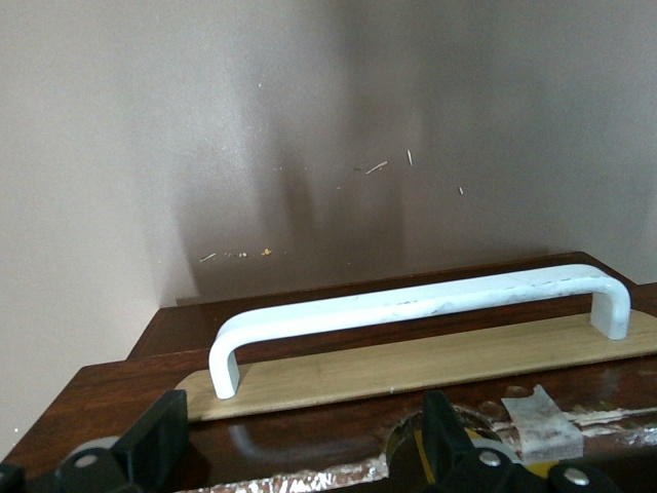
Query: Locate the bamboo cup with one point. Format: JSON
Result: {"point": null}
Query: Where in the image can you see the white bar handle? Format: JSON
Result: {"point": [411, 308]}
